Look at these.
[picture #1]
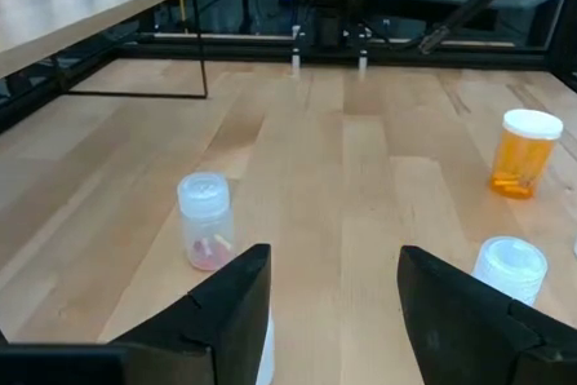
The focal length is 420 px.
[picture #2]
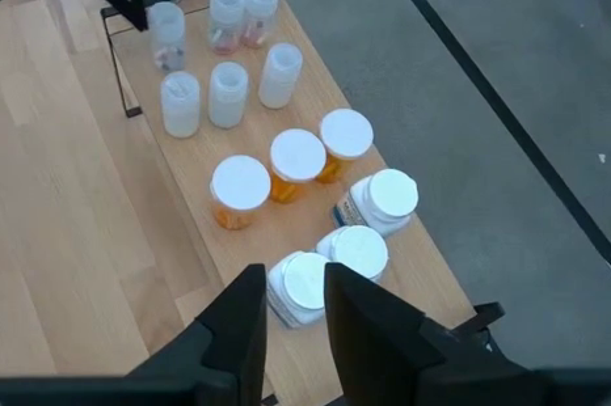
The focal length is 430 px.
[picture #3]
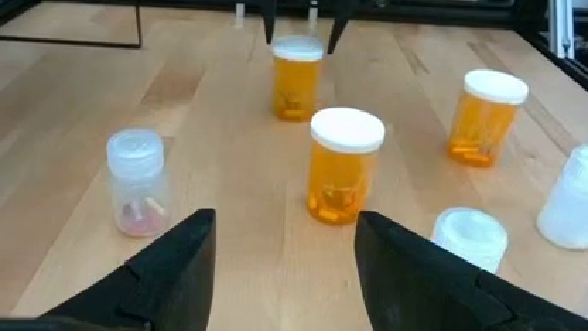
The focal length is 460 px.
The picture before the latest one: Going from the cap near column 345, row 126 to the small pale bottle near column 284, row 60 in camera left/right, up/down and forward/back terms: 1.9 inches to the left, 2.6 inches up and 1.2 inches forward.
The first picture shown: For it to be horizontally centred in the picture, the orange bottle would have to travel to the left.
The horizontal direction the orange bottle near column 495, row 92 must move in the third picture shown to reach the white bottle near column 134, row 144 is left.
